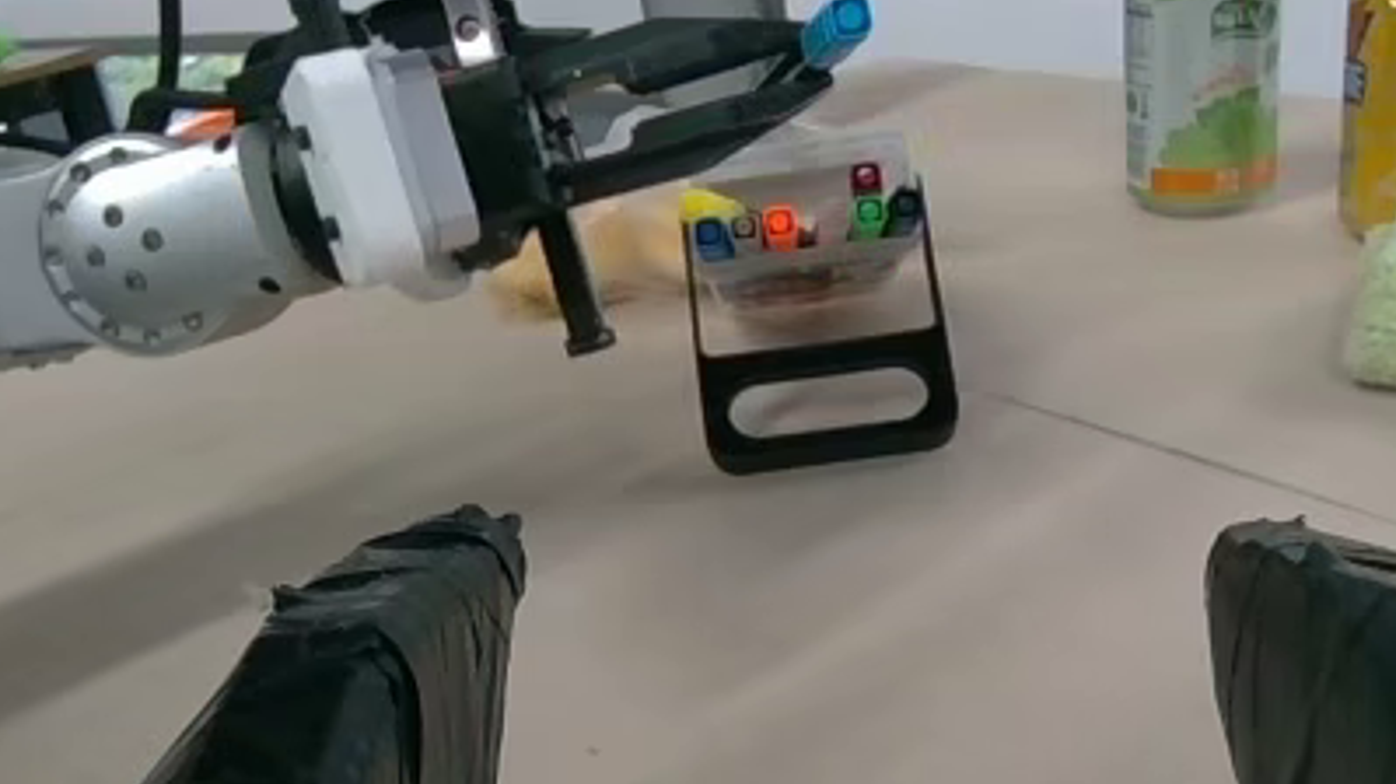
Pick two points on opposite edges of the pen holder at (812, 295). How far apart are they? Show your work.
Real size ≈ 8.6 cm
Edges: (794, 175), (838, 459)
Size in pixels = √((838 − 794)² + (459 − 175)²) = 287 px
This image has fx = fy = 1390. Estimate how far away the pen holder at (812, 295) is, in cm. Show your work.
Distance = focal length × real size / size in pixels = 1390 × 8.6 / 287 = 41.7 cm
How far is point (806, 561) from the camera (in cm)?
36.6
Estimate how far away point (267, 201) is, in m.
0.34
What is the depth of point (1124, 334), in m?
0.47
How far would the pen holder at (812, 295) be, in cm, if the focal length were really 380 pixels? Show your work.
Distance = focal length × real size / size in pixels = 380 × 8.6 / 287 = 11.4 cm
